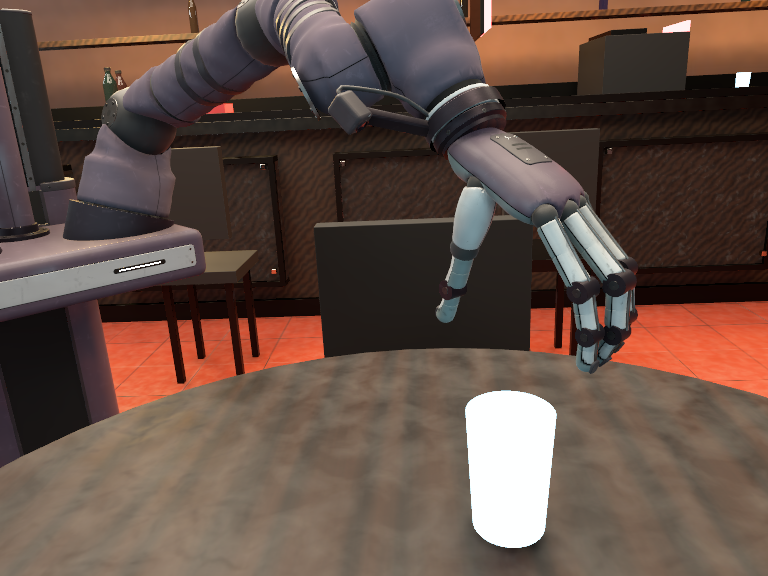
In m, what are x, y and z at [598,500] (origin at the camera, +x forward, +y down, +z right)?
(0.494, 0.176, 0.178)

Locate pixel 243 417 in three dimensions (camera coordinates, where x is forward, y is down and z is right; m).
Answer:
(0.658, 0.143, -0.155)

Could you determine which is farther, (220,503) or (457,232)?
(220,503)

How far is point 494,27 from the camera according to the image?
416.2 centimetres

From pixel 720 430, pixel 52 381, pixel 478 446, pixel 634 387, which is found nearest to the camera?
pixel 478 446

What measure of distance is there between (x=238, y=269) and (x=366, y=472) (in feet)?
6.394

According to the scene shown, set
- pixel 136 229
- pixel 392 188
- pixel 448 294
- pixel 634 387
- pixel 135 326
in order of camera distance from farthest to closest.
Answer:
pixel 135 326, pixel 392 188, pixel 136 229, pixel 634 387, pixel 448 294

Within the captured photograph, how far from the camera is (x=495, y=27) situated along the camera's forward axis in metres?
4.162

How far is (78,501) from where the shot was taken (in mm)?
527

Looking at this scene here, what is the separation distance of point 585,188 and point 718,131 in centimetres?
126.5

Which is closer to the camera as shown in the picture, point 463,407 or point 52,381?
point 463,407

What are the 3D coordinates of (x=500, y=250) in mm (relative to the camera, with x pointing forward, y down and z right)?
(1039, -65, 203)

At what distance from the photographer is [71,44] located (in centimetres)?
375.2

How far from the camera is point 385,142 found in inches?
119.98

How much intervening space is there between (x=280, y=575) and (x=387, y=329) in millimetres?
677

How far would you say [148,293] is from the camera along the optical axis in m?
3.339

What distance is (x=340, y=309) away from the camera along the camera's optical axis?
1083mm

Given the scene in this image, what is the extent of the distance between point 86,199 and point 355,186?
214.2 centimetres

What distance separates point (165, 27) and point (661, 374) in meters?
4.459

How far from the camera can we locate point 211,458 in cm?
58.3

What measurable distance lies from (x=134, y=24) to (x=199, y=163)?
268.6cm

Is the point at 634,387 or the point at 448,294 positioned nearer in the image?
the point at 448,294

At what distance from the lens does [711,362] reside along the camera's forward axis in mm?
2504
